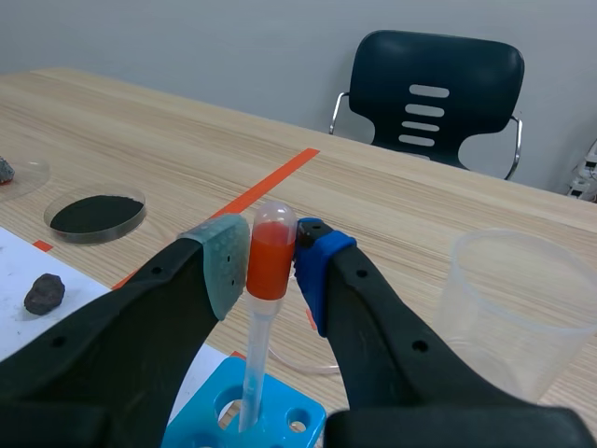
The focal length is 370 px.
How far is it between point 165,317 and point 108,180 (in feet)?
1.287

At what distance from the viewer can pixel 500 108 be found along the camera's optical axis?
0.964m

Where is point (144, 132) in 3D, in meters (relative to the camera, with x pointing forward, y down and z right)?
(0.529, -0.131, -0.234)

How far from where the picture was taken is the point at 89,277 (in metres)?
0.291

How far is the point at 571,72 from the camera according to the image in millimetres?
1269

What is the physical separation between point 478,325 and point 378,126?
1.018 metres

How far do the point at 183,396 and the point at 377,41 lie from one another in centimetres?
101.4

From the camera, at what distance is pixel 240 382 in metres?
0.151

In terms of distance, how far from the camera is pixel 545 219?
1.319 ft

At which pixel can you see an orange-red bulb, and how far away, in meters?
(270, 265), 0.103 meters

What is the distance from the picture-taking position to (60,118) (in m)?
0.552

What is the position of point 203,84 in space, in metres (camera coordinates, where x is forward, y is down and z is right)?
(1.165, -0.441, -0.322)

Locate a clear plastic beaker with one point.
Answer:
(513,299)

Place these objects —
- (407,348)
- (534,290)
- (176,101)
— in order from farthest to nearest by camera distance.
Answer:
(176,101) > (534,290) > (407,348)

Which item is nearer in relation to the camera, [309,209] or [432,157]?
[309,209]

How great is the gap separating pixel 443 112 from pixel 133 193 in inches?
37.10

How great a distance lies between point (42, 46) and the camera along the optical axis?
110.9 cm

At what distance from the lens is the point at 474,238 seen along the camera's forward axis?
0.210 m

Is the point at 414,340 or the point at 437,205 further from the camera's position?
the point at 437,205
